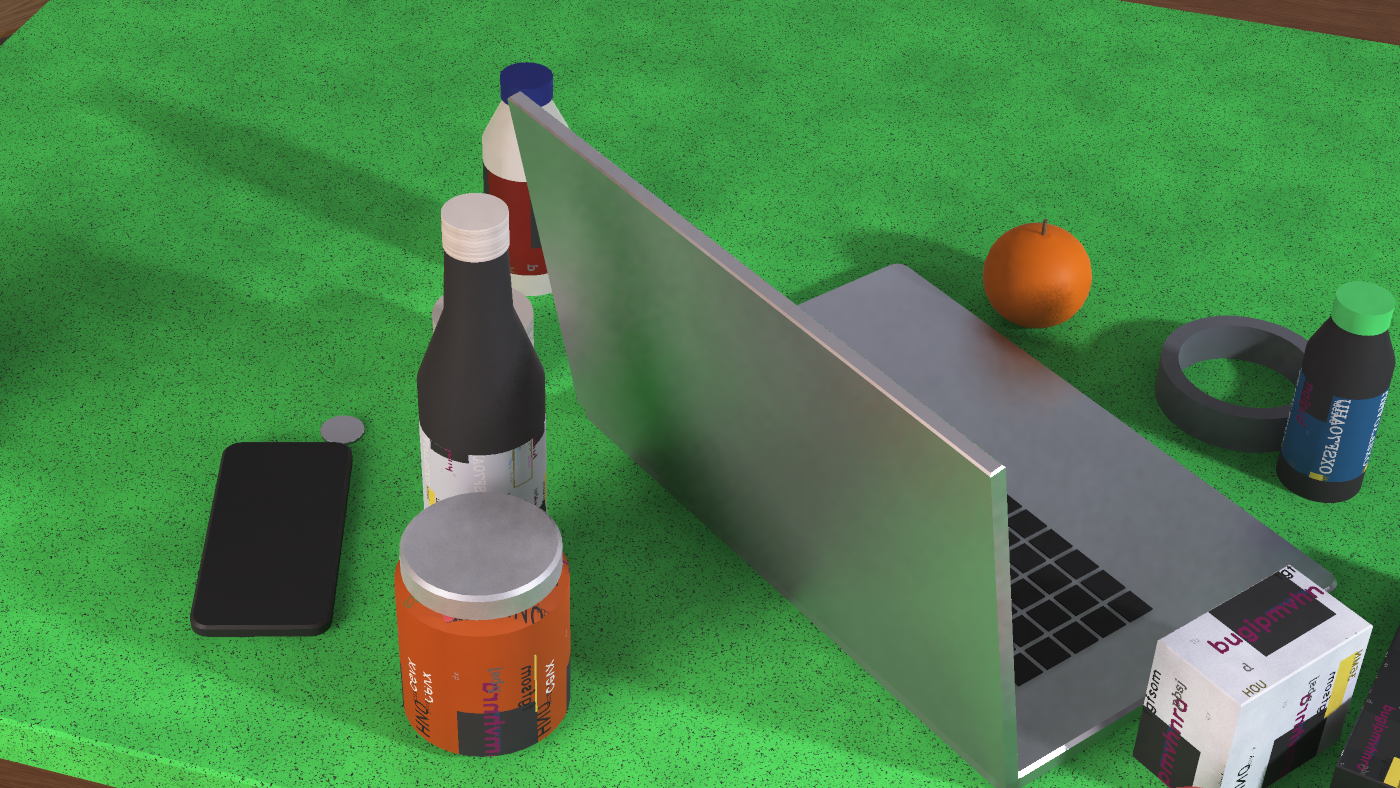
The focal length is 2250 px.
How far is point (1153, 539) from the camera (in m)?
1.172
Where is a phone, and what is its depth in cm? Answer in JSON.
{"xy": [273, 540], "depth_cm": 115.6}
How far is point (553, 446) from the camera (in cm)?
123.5
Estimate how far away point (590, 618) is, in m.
1.130
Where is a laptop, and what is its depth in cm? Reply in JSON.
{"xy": [890, 470], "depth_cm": 96.2}
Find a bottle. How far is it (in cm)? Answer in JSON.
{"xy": [1339, 397], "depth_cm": 117.4}
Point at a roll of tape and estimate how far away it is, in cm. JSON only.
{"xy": [1214, 412], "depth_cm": 124.0}
